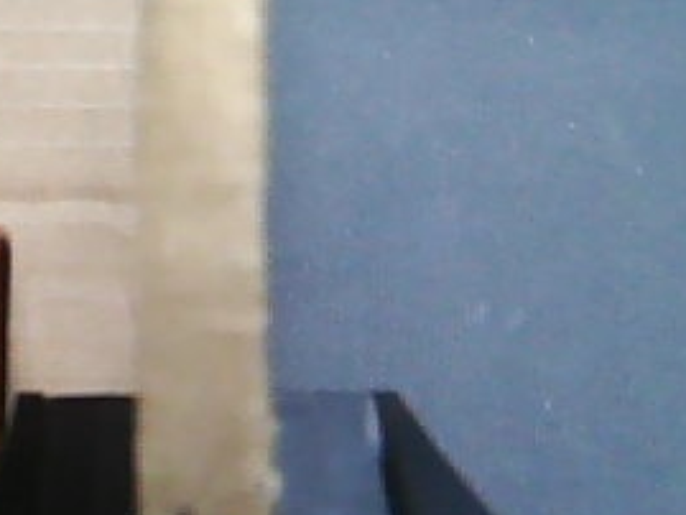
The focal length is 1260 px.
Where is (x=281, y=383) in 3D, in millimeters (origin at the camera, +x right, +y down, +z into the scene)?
(-26, 53, 538)

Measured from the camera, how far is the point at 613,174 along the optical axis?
0.601m

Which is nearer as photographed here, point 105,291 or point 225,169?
point 225,169

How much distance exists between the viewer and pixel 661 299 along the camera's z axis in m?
0.566

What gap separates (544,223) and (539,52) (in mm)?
98

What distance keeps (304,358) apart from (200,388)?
47.2 centimetres

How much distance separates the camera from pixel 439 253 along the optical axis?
1.897 feet

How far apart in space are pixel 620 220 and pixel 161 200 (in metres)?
0.530

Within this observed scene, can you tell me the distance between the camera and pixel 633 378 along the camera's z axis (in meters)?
0.549

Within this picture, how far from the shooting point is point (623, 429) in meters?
0.538

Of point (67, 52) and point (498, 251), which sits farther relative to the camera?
point (498, 251)

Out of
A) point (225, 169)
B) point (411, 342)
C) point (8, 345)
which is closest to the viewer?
point (225, 169)

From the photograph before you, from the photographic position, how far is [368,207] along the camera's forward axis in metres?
0.583

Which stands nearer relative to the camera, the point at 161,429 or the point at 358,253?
the point at 161,429

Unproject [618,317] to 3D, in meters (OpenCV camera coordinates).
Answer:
(0.117, 0.025, 0.564)

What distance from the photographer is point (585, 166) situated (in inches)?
23.73

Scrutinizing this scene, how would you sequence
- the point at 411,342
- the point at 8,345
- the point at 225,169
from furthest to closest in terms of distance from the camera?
the point at 411,342 → the point at 8,345 → the point at 225,169

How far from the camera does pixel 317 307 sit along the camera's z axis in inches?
21.90

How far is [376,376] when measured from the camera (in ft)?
1.812

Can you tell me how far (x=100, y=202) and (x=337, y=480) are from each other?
0.166 m

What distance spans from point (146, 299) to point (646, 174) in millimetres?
550

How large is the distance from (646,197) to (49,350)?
398 mm

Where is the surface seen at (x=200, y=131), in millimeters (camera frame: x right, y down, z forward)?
(-8, -8, 75)
